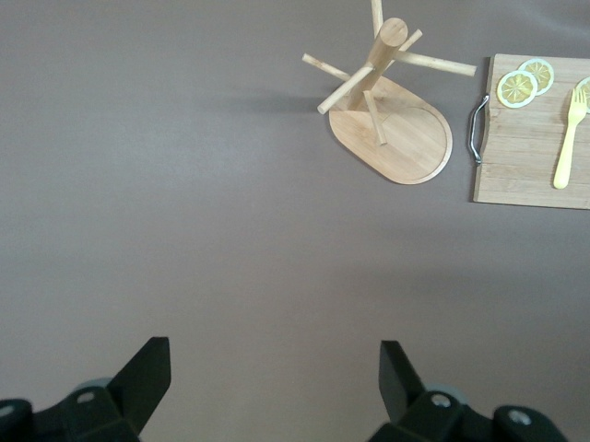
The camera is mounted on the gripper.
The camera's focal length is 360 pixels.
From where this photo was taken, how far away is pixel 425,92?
58.9 cm
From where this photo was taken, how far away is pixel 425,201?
61.0 cm
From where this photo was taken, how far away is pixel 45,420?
10.1 cm
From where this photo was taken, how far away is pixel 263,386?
65.4 cm
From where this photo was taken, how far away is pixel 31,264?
63.7 cm
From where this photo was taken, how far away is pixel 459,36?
57.7 cm
